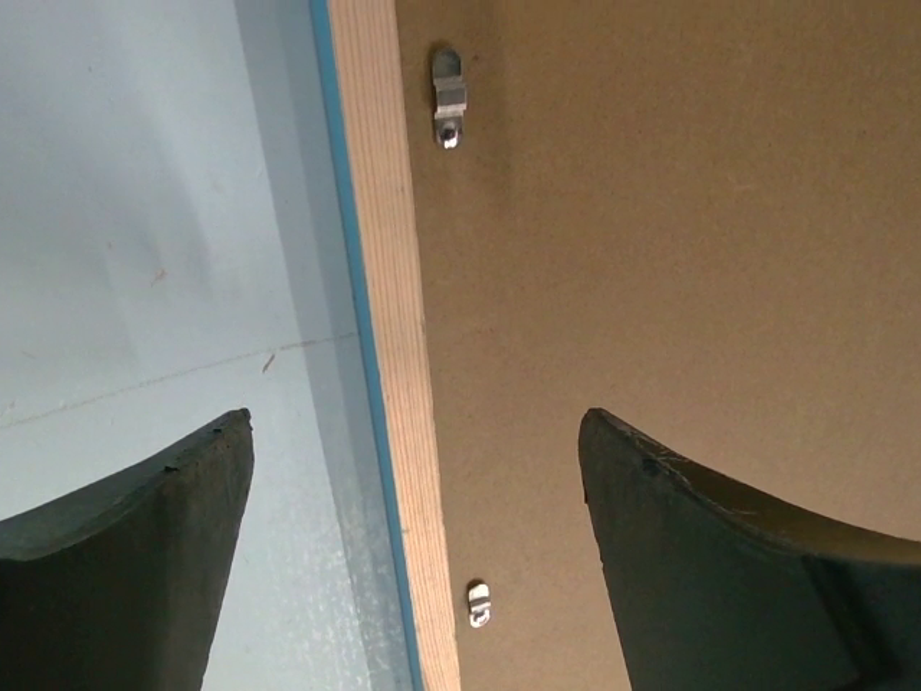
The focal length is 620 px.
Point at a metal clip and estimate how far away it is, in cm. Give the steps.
Pixel: (448, 64)
Edges: (448, 48), (451, 147)
Size in pixels = sqrt((451 - 448)^2 + (147 - 48)^2) = 99 px
Real size: about 2.3 cm
Depth = focal length * real size / size in pixels = 620 * 2.3 / 99 = 14.4 cm
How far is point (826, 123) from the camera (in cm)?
19.5
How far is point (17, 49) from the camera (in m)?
0.130
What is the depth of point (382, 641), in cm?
24.1
